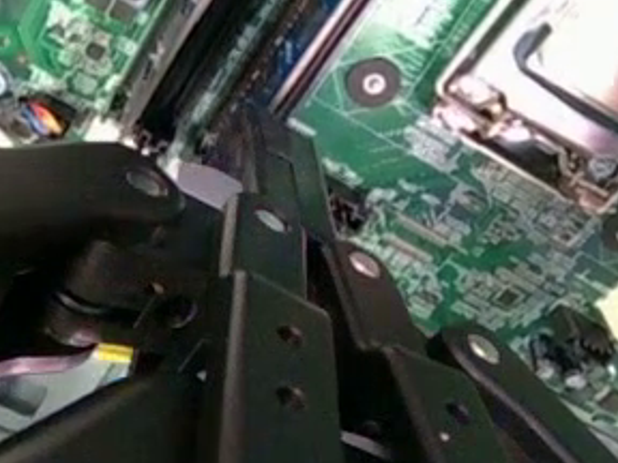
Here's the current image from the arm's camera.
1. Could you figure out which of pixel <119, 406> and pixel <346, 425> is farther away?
Pixel <346, 425>
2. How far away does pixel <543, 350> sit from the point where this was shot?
233 millimeters
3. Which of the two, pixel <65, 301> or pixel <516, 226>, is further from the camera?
Pixel <516, 226>
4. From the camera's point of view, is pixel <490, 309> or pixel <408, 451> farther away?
Pixel <490, 309>
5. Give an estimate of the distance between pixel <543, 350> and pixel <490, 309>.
19 millimeters
